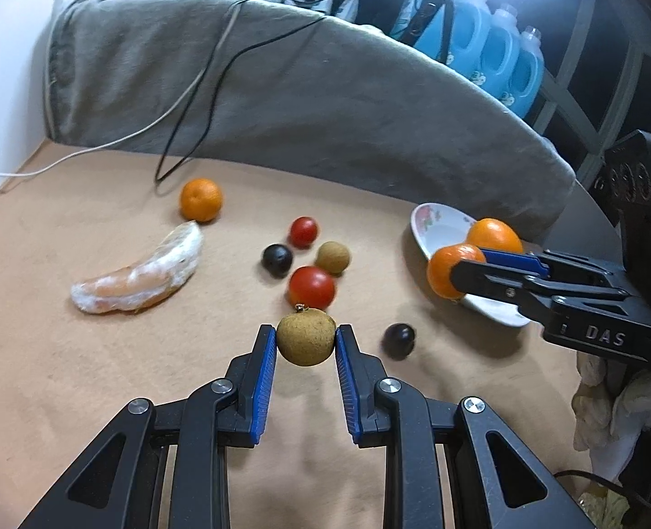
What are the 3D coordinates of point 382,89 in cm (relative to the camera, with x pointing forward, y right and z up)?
(25.0, 6.3, 18.4)

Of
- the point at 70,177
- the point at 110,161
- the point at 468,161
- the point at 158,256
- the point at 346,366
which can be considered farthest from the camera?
the point at 468,161

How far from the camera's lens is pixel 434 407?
0.239 feet

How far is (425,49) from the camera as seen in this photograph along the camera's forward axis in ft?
1.350

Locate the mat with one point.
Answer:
[38,345]

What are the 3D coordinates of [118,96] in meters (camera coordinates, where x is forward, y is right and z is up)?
(0.199, -0.220, 0.183)

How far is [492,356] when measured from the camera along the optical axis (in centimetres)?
21.6

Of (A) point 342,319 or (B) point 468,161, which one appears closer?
(A) point 342,319

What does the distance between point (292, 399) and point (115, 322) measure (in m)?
0.113

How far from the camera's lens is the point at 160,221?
197 mm

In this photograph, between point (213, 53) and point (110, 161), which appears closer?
point (213, 53)

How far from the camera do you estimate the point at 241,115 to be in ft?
0.837

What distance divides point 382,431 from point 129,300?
0.149m

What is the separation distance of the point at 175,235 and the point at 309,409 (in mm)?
147

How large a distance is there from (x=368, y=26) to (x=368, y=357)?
13.70 inches

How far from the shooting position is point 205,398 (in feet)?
0.230

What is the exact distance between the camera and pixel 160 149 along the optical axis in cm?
26.0

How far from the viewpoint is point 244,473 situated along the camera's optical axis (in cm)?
10.3
